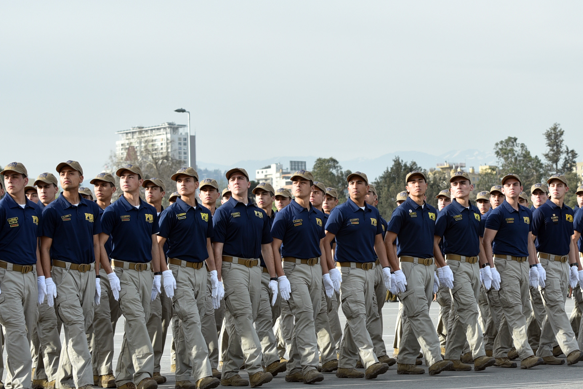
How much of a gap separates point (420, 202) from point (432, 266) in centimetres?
84

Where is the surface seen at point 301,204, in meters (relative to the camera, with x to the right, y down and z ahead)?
(0.13, 0.13, 13.48)

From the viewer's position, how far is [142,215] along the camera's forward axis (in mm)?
12582

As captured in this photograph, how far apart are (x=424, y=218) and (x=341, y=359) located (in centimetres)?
211

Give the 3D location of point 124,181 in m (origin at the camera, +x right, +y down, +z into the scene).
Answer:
(-1.95, -0.15, 12.65)

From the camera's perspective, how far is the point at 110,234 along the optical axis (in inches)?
494

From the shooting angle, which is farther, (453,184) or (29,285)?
(453,184)

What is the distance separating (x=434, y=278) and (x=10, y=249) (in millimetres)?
5274

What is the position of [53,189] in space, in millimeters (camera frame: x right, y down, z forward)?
(-2991, -62, 13670)

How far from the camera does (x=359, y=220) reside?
13477mm

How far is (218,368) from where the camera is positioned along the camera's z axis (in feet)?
46.1

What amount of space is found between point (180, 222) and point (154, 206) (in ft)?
1.84

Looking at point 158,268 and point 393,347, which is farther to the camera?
point 393,347

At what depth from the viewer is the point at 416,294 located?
43.9 ft

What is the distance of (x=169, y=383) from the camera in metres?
13.3

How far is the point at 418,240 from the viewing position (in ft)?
44.8

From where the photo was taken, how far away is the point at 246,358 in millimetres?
12299

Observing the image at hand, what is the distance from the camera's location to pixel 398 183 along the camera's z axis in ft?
261

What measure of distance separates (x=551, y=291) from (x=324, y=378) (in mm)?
3438

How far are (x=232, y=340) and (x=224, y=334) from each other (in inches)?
29.6

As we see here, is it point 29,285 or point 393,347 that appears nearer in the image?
point 29,285
